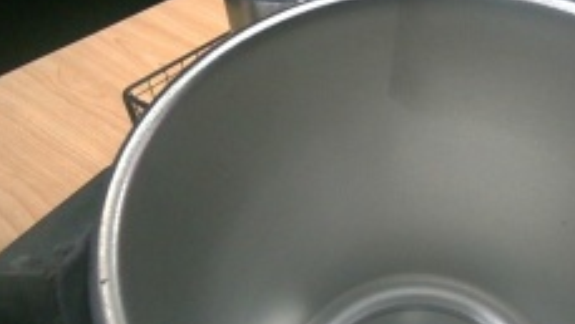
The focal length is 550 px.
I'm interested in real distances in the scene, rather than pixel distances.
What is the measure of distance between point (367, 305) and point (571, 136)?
0.054 m

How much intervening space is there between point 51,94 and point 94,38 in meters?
0.094

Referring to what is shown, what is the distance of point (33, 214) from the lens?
407 millimetres

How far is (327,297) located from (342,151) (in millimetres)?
31

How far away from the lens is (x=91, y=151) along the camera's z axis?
0.451 meters

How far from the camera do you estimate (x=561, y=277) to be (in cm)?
9.6

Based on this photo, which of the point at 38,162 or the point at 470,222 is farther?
the point at 38,162

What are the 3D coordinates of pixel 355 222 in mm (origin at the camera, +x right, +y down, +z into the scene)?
(14, 12, 109)

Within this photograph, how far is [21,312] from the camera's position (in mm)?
67

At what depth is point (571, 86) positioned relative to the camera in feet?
0.279

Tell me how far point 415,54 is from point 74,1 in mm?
1088

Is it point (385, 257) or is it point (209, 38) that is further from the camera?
point (209, 38)

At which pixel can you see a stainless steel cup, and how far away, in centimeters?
(468, 217), 10.6 centimeters

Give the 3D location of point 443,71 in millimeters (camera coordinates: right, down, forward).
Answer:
(28, -16, 94)

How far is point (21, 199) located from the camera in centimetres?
42.1

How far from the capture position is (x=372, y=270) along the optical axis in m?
0.116

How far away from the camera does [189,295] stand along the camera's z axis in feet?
0.280

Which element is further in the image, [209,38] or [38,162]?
[209,38]
